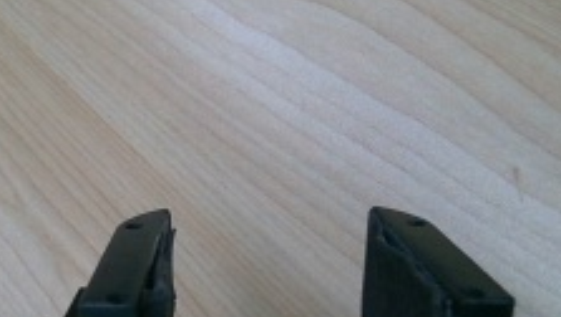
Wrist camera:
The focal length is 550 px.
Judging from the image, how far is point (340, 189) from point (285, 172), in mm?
17 mm

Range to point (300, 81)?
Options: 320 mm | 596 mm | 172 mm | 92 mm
172 mm

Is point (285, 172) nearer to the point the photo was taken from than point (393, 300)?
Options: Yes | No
No

